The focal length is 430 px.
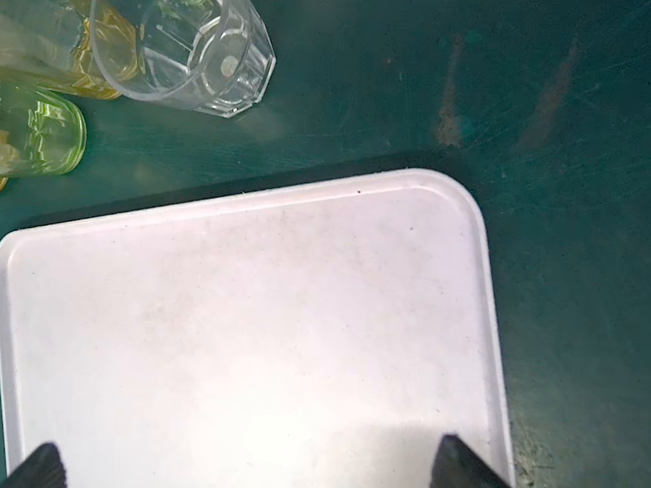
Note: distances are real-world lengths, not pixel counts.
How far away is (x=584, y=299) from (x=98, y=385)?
322 mm

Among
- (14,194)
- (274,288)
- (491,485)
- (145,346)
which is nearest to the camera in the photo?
(491,485)

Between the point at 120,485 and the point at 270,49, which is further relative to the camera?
the point at 120,485

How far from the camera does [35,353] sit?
12.99 inches

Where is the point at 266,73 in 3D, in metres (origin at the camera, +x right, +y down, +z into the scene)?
(-0.039, -0.103, 0.269)

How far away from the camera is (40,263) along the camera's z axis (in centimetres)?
32.4

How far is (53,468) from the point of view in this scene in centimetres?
8.4

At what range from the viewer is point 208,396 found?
29.4cm

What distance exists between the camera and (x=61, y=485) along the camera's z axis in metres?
0.090

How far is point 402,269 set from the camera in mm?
261

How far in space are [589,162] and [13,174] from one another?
1.155ft

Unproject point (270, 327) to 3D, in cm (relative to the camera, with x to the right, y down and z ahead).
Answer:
(-3.7, 5.1, 28.1)

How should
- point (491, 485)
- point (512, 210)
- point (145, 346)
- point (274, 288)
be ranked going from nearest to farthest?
point (491, 485) → point (512, 210) → point (274, 288) → point (145, 346)

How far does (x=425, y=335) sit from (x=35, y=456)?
0.213 meters

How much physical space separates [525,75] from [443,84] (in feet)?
0.127

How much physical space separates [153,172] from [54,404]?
8.05 inches

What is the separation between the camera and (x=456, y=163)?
0.836 feet

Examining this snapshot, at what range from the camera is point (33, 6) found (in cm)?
19.0

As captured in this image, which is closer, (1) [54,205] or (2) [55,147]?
(2) [55,147]

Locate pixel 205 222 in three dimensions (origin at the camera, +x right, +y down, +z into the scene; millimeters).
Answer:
(-84, -15, 288)

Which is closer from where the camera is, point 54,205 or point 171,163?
point 171,163

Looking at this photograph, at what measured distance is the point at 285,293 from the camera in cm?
27.7

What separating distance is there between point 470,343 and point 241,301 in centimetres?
13.6
